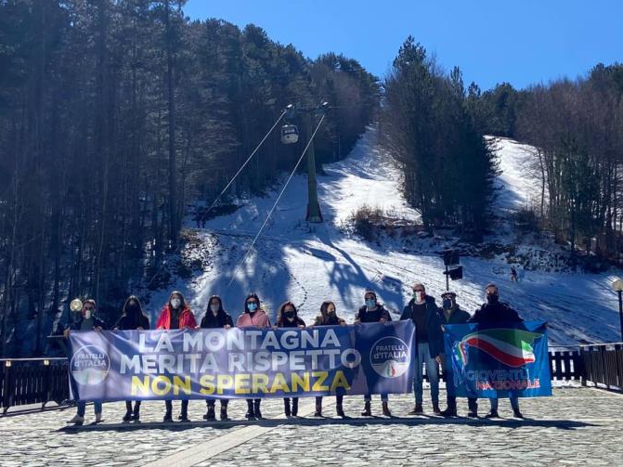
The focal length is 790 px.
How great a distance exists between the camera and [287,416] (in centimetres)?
1244

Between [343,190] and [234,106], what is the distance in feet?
42.3

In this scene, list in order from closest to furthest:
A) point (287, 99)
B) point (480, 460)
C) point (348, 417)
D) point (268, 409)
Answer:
point (480, 460), point (348, 417), point (268, 409), point (287, 99)

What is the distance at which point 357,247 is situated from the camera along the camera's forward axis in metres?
46.9

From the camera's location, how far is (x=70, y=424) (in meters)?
12.2

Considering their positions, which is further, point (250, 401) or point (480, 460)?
point (250, 401)

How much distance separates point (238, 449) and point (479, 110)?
158ft

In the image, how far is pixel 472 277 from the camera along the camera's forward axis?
4203 centimetres

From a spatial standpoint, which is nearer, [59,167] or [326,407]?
[326,407]

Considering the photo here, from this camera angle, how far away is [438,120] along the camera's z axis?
5268 cm

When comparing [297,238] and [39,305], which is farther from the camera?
[297,238]

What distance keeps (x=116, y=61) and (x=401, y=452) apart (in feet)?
118

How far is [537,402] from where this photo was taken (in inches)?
601

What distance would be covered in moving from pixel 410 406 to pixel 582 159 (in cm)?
3766

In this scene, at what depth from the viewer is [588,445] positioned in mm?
8694

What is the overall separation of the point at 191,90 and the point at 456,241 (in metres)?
19.0

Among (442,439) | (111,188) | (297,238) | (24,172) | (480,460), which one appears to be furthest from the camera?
(297,238)

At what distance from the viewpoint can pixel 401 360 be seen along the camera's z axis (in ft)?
41.4

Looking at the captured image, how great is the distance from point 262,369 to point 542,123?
4731 centimetres

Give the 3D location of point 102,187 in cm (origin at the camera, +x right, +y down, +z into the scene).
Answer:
(-1024, -228, 3851)

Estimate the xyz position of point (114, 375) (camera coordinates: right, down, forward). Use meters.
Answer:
(-3.24, 2.34, 12.91)

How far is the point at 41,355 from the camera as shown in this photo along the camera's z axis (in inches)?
1307

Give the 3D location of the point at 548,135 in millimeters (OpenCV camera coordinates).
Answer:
(16474, -6848, 54615)
